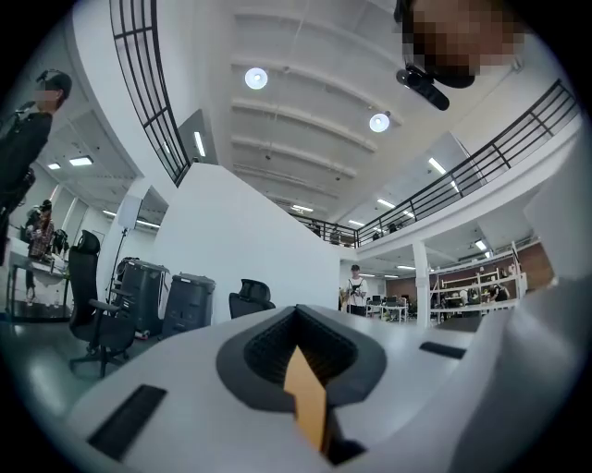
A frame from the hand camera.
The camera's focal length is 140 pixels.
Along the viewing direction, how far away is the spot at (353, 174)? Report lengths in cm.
635.5 cm or so.
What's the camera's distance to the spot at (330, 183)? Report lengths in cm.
The depth is 720.1 cm.
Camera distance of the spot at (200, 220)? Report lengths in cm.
Roughly 263.0 cm from the viewpoint.
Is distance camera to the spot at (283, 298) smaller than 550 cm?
yes
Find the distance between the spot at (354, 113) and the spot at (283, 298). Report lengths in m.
About 6.268 m apart.
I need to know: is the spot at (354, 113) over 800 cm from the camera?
no
